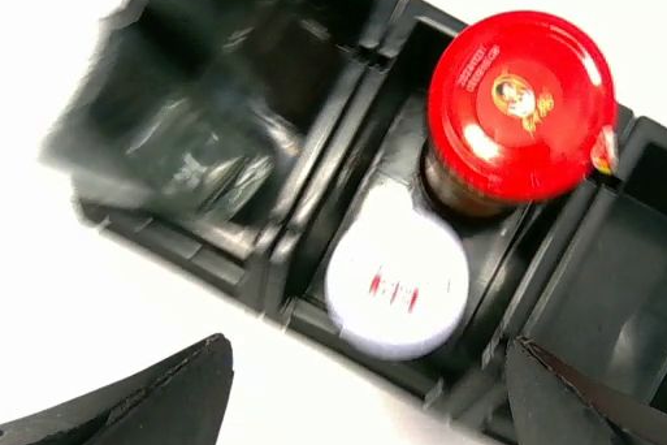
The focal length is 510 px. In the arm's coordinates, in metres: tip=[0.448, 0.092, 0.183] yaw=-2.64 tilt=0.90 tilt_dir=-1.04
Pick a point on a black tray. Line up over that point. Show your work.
Black tray: pixel (356, 3)
Going straight down, the gripper lands at: (382, 330)
Offset right in the picture ≈ -0.013 m
Offset up in the picture ≈ 0.151 m
Picture right, in the arm's axes = (cos(yaw), sin(yaw)) = (cos(-2.64), sin(-2.64)) = (-0.877, -0.481)
Picture up, in the arm's axes = (-sin(yaw), cos(yaw)) = (0.481, -0.877)
Move = offset right × picture right + offset up × picture up = -0.013 × (-0.877, -0.481) + 0.151 × (0.481, -0.877) = (0.084, -0.126) m
Target = tip + move = (0.448, 0.092) + (0.084, -0.126) = (0.532, -0.034) m
Length of the move = √(0.084² + (-0.126)²) = 0.151 m
Already lined up (within 0.02 m)? 0.151 ≥ 0.02, so no
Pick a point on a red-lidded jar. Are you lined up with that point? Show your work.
Red-lidded jar: pixel (522, 96)
Going straight down, the gripper lands at: (382, 330)
Offset right in the picture ≈ 0.050 m
Offset up in the picture ≈ 0.083 m
Picture right, in the arm's axes = (cos(yaw), sin(yaw)) = (cos(-2.64), sin(-2.64)) = (-0.877, -0.481)
Picture up, in the arm's axes = (-sin(yaw), cos(yaw)) = (0.481, -0.877)
Move = offset right × picture right + offset up × picture up = 0.050 × (-0.877, -0.481) + 0.083 × (0.481, -0.877) = (-0.004, -0.097) m
Target = tip + move = (0.448, 0.092) + (-0.004, -0.097) = (0.444, -0.005) m
Length of the move = √((-0.004)² + (-0.097)²) = 0.097 m
Lined up (within 0.02 m)? 0.097 ≥ 0.02, so no
